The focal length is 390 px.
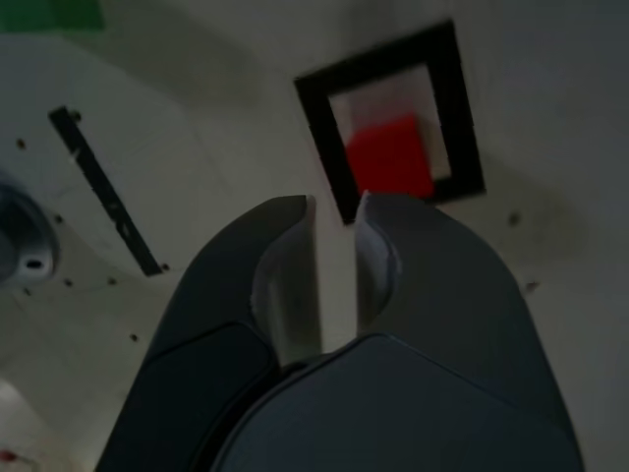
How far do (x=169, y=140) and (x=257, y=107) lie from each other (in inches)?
2.89

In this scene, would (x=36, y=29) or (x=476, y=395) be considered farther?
(x=36, y=29)

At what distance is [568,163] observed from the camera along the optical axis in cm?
22.9

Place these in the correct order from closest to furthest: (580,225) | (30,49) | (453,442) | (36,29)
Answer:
(453,442) → (36,29) → (580,225) → (30,49)

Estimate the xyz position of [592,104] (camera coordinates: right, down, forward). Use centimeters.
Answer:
(15.8, -7.4, 21.3)

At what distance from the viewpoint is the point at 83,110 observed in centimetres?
28.1

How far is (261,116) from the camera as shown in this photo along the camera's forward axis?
255mm

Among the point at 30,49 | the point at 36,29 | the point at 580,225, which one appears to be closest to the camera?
the point at 36,29

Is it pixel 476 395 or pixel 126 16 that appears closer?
pixel 476 395

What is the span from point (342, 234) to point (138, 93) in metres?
0.175

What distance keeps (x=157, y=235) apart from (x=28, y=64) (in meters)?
0.152

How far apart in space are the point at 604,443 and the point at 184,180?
16.02 inches

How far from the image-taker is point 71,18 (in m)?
0.225

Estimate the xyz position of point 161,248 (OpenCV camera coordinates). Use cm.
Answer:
(-12.7, 1.0, 32.4)

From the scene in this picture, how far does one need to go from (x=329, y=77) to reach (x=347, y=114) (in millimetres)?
25

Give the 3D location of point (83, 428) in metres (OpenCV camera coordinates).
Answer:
(-0.291, 0.244, 0.483)

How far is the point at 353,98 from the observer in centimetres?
23.8

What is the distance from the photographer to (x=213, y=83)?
0.252 meters

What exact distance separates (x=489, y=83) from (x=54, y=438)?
2.117 feet

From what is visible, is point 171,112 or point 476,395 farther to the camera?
point 171,112

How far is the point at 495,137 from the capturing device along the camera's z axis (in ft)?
0.758

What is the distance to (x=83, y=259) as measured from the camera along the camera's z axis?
0.349 metres

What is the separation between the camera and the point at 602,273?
255 millimetres
